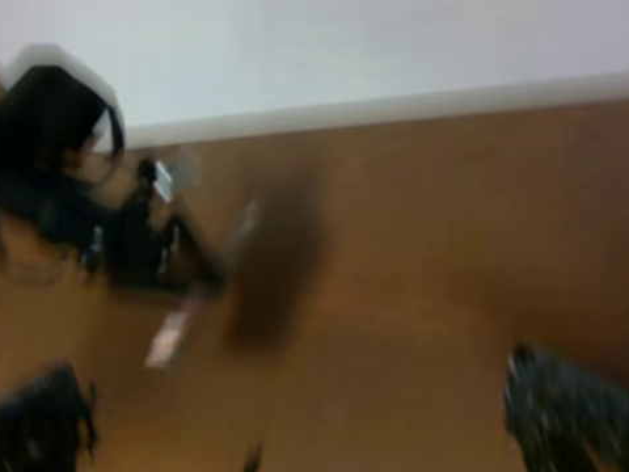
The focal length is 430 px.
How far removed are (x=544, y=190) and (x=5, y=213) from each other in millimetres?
493

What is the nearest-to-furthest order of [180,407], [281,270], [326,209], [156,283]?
[156,283] < [180,407] < [281,270] < [326,209]

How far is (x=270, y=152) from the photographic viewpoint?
0.68 m

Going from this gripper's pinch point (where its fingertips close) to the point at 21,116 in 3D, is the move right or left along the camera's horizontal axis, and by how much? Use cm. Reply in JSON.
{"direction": "left", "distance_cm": 20.3}

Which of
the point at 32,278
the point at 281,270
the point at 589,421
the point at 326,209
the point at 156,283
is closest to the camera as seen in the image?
the point at 589,421

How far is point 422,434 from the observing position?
13.70 inches

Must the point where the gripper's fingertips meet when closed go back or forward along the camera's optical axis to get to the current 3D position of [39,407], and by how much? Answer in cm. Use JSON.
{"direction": "back", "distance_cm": 1.8}

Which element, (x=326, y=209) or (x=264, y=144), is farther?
(x=264, y=144)

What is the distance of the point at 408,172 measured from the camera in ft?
1.79

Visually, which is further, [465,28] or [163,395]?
[465,28]

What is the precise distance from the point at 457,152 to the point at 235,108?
0.38 meters

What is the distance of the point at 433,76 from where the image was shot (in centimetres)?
57.9

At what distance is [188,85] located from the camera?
715mm

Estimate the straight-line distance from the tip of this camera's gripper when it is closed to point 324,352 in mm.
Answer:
339

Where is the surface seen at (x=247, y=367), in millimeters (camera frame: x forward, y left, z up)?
(442, 72, -138)

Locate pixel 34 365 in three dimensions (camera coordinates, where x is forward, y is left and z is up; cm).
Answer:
(55.8, 38.9, -17.9)

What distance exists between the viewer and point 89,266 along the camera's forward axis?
31.9 centimetres

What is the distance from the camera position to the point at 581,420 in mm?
71

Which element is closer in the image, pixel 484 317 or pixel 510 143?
pixel 484 317

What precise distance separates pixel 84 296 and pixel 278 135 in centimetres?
39.6

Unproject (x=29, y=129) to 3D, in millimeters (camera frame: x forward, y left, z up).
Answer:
(293, 209, 78)

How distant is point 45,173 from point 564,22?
0.54 meters

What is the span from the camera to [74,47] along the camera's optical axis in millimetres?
721

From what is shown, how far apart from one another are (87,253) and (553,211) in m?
0.43

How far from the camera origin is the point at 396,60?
57.5 centimetres

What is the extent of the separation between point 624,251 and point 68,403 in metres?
0.44

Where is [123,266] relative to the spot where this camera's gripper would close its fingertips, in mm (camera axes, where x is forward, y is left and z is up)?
(211, 134, 12)
